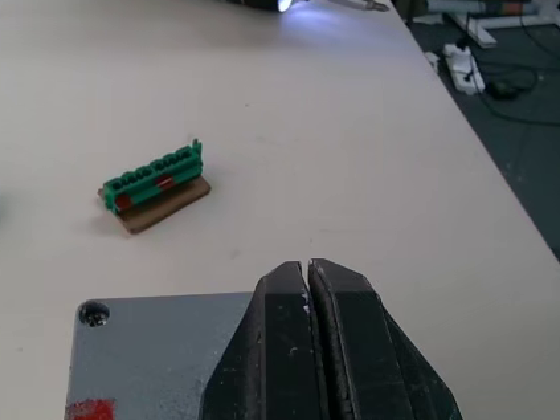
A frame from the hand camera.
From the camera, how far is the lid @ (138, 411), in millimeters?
106 millimeters
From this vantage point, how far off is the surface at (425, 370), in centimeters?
6.7 centimeters
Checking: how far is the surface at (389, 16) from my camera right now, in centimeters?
35.2 centimeters
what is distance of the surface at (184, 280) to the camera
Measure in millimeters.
198 millimeters
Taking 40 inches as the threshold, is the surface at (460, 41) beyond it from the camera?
yes
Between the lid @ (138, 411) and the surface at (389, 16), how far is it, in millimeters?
314 millimeters
